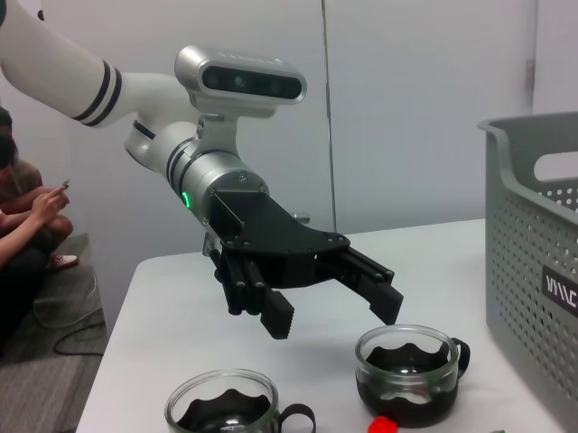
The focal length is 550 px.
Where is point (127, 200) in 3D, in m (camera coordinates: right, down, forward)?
(-0.266, -0.030, 0.878)

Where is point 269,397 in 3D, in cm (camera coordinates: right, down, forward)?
(-1.7, 12.4, 38.3)

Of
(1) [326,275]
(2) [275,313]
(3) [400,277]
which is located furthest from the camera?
(3) [400,277]

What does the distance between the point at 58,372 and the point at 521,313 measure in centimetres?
180.8

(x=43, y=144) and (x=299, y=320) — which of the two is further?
(x=43, y=144)

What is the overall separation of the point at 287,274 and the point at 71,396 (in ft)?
5.310

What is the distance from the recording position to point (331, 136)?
2.751ft

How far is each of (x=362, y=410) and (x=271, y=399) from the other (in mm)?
84

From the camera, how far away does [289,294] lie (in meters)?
0.622

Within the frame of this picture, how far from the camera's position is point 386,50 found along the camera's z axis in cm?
79.7

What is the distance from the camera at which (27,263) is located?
2087mm

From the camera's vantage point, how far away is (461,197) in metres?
0.871

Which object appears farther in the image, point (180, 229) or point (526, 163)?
point (180, 229)

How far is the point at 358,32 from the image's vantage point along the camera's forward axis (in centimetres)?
78.8

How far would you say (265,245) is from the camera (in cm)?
36.7

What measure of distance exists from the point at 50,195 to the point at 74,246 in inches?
37.81

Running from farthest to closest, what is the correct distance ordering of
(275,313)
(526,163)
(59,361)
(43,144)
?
(43,144) > (59,361) > (526,163) > (275,313)

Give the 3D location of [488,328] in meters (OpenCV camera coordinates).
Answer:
(0.182, 0.103, 0.517)

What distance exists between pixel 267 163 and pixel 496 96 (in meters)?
0.356

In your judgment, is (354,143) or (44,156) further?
(44,156)

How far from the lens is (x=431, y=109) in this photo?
32.56 inches

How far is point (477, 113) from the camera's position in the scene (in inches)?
32.61

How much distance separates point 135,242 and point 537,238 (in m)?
0.674
